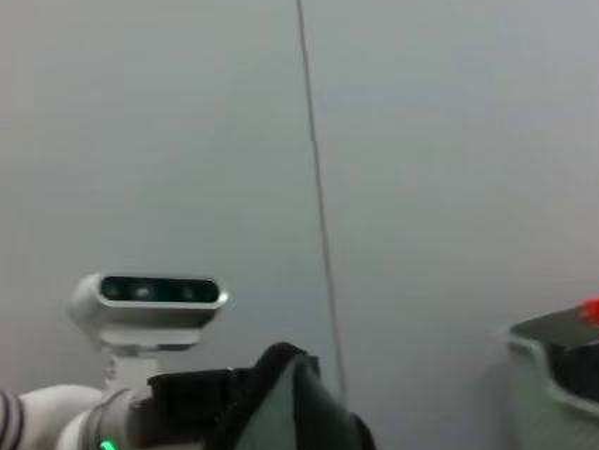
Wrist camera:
The camera sees the spot at <13, 106> at a depth of 76.6 cm.
The camera sees the spot at <234, 330> at a depth of 84.5 cm.
The camera sees the spot at <28, 83> at a depth of 76.8 cm.
The camera sees the spot at <513, 305> at a depth of 92.4 cm.
The camera sees the spot at <444, 350> at a depth of 90.8 cm.
The camera sees the spot at <42, 102> at a depth of 77.2 cm.
Between the spot at <42, 102> and the spot at <513, 305>, the distance is 52.5 cm.
